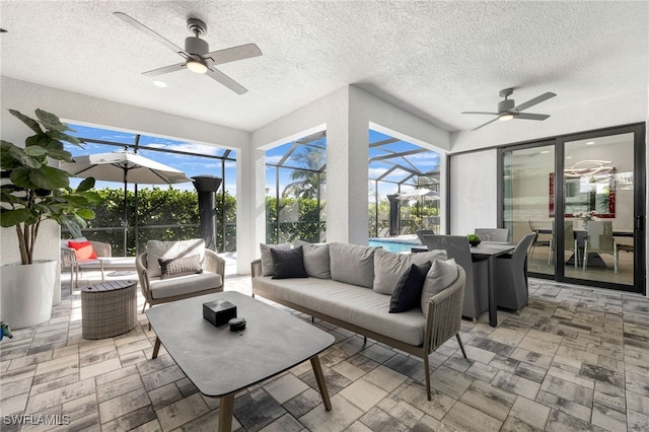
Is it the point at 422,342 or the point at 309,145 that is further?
the point at 309,145

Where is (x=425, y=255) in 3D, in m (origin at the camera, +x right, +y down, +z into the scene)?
(0.96, 0.37, 2.59)

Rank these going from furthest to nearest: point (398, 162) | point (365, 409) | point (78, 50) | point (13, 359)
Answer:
1. point (398, 162)
2. point (78, 50)
3. point (13, 359)
4. point (365, 409)

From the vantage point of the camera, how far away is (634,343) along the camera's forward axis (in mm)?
2617

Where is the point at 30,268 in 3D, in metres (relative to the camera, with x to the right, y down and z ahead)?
(-3.32, 0.59, 3.08)

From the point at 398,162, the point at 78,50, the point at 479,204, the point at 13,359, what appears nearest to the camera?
the point at 13,359

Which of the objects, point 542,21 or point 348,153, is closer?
point 542,21

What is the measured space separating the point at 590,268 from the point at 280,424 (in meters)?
5.69

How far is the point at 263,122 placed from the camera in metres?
5.29

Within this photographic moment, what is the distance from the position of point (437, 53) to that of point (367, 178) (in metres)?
1.78

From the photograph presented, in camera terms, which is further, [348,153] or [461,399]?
[348,153]

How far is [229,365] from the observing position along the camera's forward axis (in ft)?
4.87

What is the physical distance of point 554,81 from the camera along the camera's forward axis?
381 cm

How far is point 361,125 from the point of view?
4008mm

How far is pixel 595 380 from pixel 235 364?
8.61 ft

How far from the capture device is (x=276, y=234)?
7.50 meters

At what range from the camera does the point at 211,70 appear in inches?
105

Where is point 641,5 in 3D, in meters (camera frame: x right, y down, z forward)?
(2.79, -1.85, 2.39)

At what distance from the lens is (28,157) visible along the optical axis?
2.70 metres

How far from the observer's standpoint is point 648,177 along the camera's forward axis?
4.11m

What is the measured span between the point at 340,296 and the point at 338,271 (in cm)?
60

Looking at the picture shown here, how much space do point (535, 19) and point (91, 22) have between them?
13.8 ft

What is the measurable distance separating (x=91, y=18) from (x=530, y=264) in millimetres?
7296
